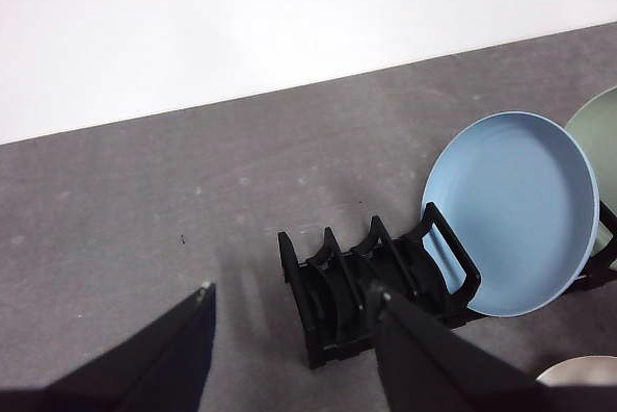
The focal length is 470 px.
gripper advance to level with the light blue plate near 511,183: 362 millimetres
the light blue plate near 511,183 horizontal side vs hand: right
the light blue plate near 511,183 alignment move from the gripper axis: right: 225 millimetres, down: 82 millimetres
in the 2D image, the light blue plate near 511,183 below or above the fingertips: above
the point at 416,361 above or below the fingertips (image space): below
